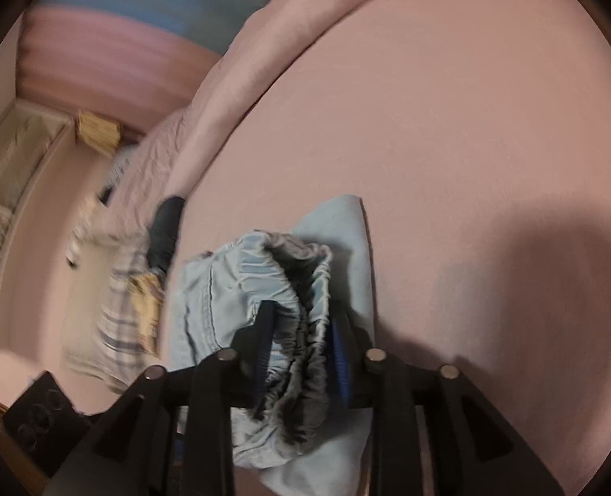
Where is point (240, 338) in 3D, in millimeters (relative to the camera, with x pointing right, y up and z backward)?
(-25, -35, -87)

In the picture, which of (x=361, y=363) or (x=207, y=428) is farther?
(x=361, y=363)

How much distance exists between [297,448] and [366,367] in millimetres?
59

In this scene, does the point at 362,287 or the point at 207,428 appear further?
the point at 362,287

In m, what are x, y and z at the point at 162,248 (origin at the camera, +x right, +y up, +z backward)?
(-0.404, 0.000, -0.608)

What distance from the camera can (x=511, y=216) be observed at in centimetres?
6.8

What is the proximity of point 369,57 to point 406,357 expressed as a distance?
0.754 feet

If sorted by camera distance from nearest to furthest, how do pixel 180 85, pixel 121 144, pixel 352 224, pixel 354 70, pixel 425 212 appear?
pixel 425 212, pixel 352 224, pixel 354 70, pixel 180 85, pixel 121 144

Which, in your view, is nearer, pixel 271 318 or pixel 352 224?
pixel 271 318

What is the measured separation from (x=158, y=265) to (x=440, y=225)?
69.8cm

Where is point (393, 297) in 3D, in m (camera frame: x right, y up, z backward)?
(0.039, -0.022, -0.102)

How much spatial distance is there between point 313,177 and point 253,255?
0.090 meters

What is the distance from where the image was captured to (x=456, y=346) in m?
0.074

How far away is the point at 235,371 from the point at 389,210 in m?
0.100

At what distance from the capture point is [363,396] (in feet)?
0.212

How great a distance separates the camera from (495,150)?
76 mm

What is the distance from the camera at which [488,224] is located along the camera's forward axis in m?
0.076

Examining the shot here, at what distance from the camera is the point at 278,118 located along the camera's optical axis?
11.02 inches

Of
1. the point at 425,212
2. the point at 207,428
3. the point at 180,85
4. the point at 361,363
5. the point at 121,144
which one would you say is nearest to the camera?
the point at 207,428

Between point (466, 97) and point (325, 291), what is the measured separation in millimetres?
128

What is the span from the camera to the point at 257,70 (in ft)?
1.253

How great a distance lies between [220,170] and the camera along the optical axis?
437 millimetres

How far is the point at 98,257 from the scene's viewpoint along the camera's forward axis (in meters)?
1.026
